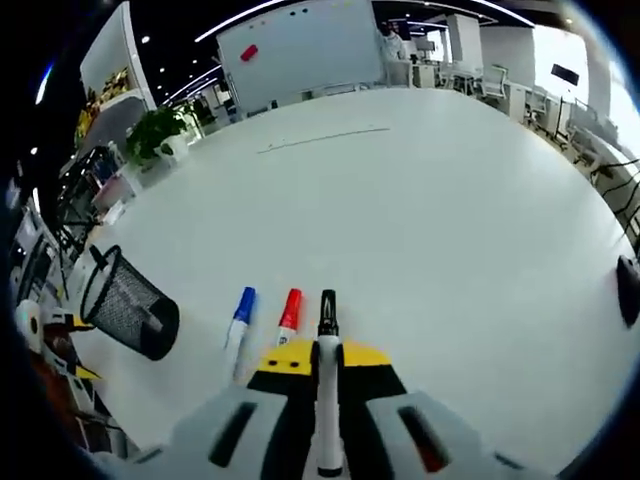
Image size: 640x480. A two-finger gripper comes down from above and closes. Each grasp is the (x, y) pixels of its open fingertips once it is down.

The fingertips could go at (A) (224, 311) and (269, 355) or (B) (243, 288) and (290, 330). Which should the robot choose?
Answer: A

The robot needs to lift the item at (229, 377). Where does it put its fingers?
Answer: [[226, 332], [259, 339]]

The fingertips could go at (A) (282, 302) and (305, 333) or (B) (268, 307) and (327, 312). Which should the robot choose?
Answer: B

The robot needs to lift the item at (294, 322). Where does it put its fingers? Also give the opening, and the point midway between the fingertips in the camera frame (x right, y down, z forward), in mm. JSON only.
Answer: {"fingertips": [[273, 315], [314, 318]], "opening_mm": 35, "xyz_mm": [-29, 59, 153]}

